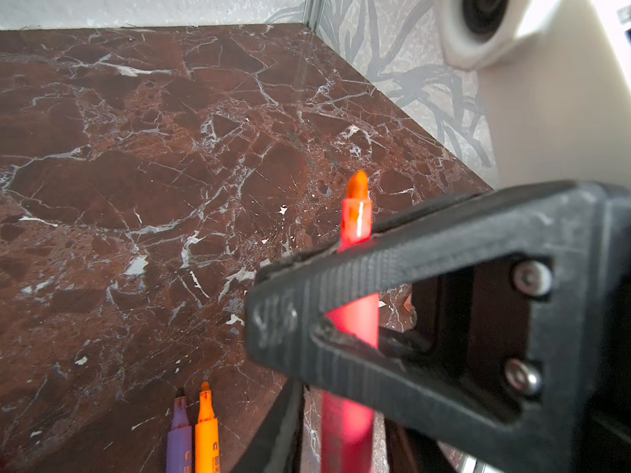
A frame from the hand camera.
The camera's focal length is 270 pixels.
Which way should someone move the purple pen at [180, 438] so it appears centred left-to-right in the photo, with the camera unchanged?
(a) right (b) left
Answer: a
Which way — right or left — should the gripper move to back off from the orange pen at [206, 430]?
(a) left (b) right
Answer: b
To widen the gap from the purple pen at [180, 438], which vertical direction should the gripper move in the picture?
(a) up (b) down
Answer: a
